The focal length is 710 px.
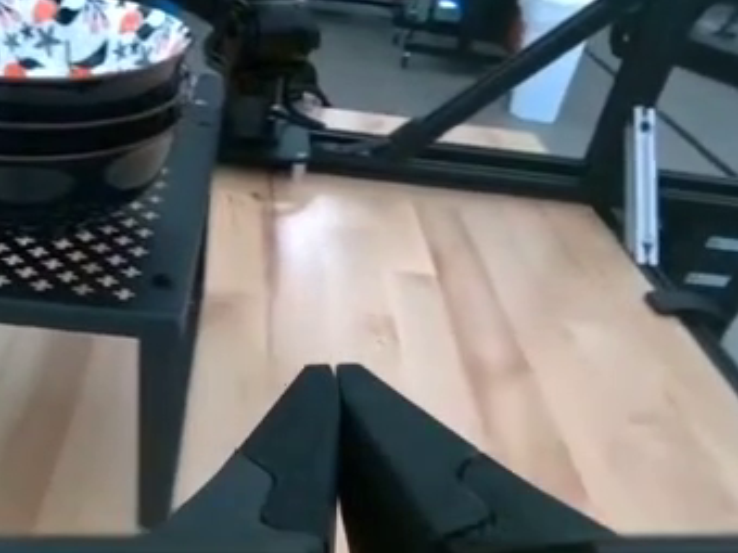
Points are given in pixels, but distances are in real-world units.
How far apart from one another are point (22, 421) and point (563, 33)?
1.861 feet

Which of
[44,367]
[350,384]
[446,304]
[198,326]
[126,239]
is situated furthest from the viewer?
[446,304]

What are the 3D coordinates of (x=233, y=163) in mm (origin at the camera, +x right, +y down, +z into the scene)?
(-134, -111, 683)

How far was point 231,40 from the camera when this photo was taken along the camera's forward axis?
621 mm

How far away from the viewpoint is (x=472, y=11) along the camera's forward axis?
4.261 meters

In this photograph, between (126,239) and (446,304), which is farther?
(446,304)

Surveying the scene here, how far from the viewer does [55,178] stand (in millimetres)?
238

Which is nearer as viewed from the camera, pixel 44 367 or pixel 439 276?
pixel 44 367

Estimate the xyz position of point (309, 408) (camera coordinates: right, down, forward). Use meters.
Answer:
(-0.008, 0.016, 0.087)

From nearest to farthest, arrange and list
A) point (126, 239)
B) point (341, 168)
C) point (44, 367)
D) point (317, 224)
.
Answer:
point (126, 239) < point (44, 367) < point (317, 224) < point (341, 168)

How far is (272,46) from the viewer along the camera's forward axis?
628 millimetres

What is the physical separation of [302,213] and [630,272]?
29.5 cm

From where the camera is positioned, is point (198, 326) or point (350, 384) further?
point (198, 326)

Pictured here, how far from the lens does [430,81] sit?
3625 mm

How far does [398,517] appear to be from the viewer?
0.070 m

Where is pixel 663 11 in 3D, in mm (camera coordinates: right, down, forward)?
(255, -233, 655)

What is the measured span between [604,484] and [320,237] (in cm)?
29.3

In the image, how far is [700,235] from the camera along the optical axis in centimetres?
79.0

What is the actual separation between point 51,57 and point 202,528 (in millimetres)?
298

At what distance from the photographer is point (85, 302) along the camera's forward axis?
0.254m

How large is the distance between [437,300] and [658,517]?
213mm

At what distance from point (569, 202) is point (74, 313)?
0.607 meters

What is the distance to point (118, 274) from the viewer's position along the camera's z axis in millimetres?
272
